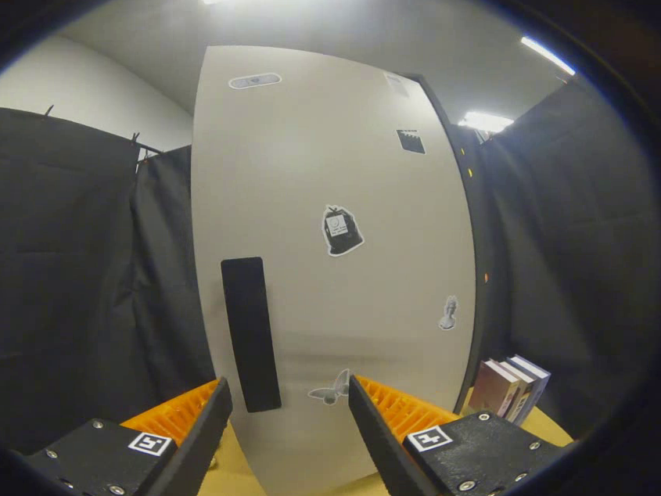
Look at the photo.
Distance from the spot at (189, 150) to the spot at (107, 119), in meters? 0.785
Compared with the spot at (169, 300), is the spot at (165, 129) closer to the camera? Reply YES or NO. NO
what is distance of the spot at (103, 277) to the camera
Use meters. 0.683
